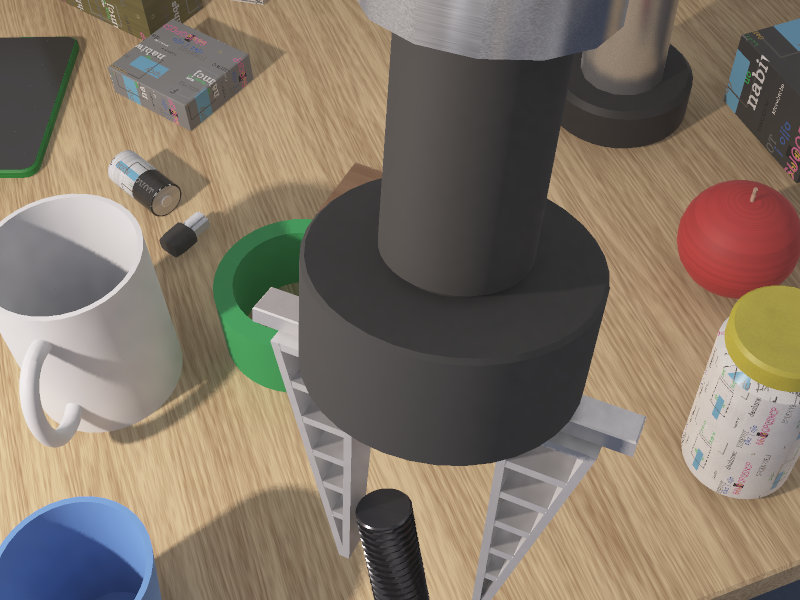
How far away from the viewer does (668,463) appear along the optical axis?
592 millimetres

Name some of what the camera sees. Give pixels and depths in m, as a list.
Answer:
- mug (96, 343): 0.554 m
- battery (144, 183): 0.710 m

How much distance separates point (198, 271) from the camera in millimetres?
692

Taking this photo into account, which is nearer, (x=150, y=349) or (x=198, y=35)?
(x=150, y=349)

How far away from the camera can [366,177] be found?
69.7cm

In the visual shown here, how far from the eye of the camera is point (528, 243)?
25.5 centimetres

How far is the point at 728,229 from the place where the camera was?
617 millimetres

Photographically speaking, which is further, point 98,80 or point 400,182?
point 98,80

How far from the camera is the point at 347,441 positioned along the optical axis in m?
0.32

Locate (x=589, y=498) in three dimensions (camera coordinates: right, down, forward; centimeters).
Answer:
(10.6, 11.1, 58.0)

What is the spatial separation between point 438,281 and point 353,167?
46.0 cm

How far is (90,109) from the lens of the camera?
2.614 feet

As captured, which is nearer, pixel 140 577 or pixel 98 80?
pixel 140 577

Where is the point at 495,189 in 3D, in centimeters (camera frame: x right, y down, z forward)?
(2.2, -2.5, 23.6)

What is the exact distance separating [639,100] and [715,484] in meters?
0.29

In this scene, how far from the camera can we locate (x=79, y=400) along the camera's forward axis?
0.59 metres

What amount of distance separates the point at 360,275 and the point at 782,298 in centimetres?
31.5

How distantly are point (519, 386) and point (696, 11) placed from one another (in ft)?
2.25
